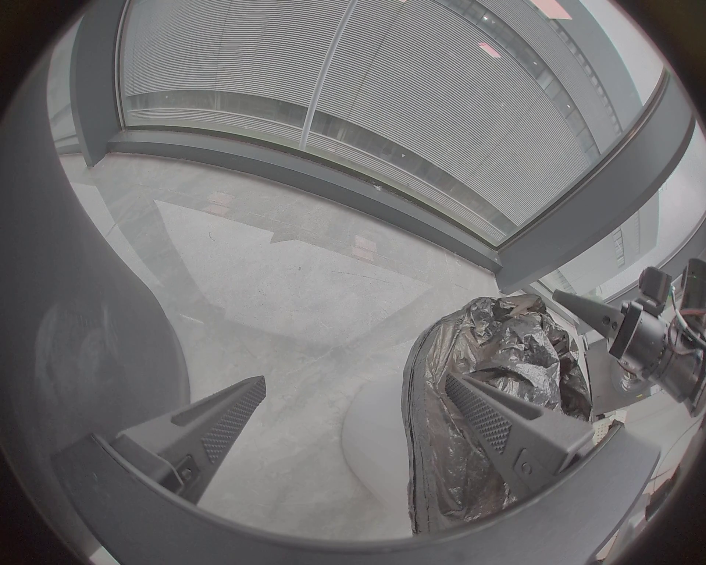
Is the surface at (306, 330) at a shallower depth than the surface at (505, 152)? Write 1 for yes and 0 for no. 1
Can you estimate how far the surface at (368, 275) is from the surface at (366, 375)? 7.0in
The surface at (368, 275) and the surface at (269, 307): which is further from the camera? The surface at (368, 275)
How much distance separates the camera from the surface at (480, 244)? 20.9in
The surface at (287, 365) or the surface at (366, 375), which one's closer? The surface at (287, 365)
